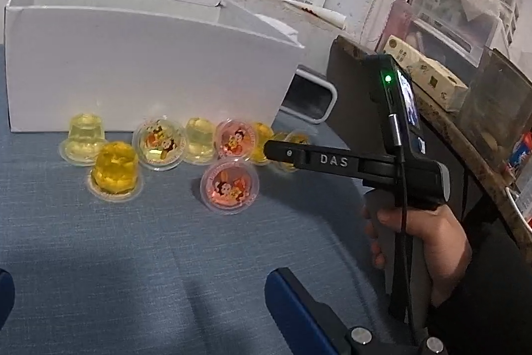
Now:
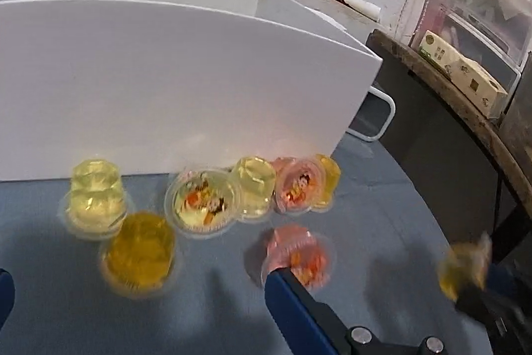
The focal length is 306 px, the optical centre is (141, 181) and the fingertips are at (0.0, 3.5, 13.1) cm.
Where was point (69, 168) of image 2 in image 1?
[67, 120]
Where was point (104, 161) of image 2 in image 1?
[93, 115]
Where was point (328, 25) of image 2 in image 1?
[270, 27]
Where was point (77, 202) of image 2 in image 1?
[72, 144]
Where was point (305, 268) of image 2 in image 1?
[234, 186]
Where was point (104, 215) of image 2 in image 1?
[91, 152]
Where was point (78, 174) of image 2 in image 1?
[74, 123]
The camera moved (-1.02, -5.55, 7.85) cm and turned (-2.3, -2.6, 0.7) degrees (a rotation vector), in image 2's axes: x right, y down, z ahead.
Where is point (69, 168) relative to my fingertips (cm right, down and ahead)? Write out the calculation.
Match in image 1: (67, 120)
Lens distortion: small
Corrected for the turn = (67, 120) rotated by (2.3, 2.6, -0.7) degrees = (80, 109)
Disparity in y = 109 - 168 = -59 px
Pixels from centre = 109 - 181 = -72 px
Depth = (focal length · move down - pixels from centre · move ahead) / disparity = (306 · (-5.55) - (-72) · 7.85) / (-59) = (-1698.3 - (-565.2)) / (-59) = -1133.1 / (-59) = 19.2 cm
Right of the camera ≈ -4.7 cm
Down from the camera ≈ -0.9 cm
From the fingertips = (right, down, depth) - fingertips = (-4.7, -0.9, 19.2) - (0.0, 3.5, 13.1) = (-4.7, -4.4, 6.1) cm
Would closing now pinch that exact spot? no
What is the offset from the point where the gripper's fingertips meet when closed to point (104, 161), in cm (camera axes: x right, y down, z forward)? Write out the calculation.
Match in image 1: (93, 115)
Lens distortion: small
Corrected for the turn = (93, 115) rotated by (2.3, 2.6, -0.7) degrees = (106, 103)
Disparity in y = 103 - 161 = -58 px
Pixels from centre = 103 - 181 = -78 px
Depth = (focal length · move down - pixels from centre · move ahead) / disparity = (306 · (-5.55) - (-78) · 7.85) / (-58) = (-1698.3 - (-612.3)) / (-58) = -1086 / (-58) = 18.7 cm
Right of the camera = (x - centre x) · depth / focal length = (104 - 141) · 18.7 / 306 = -2.3 cm
Down from the camera = (y - centre y) · depth / focal length = (161 - 181) · 18.7 / 306 = -1.2 cm
From the fingertips = (right, down, depth) - fingertips = (-2.3, -1.2, 18.7) - (0.0, 3.5, 13.1) = (-2.3, -4.7, 5.6) cm
Would closing now pinch that exact spot? no
